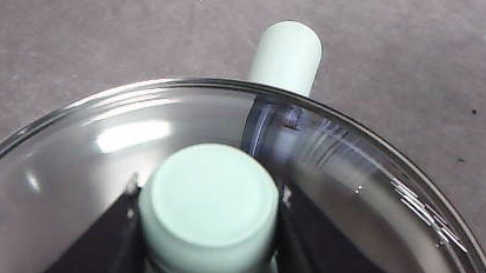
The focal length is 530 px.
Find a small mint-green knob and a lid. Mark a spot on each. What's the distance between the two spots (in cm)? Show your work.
Small mint-green knob: at (207, 202), depth ≈ 10.3 cm
Lid: at (14, 212), depth ≈ 15.9 cm
Difference across the image ≈ 6.0 cm
Depth difference = 15.9 - 10.3 = 5.6 cm
Distance = √(difference across the image² + depth difference²) = √(6.0² + 5.6²) = 8.2 cm
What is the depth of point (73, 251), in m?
0.090
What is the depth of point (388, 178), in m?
0.167
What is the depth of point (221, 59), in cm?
42.8
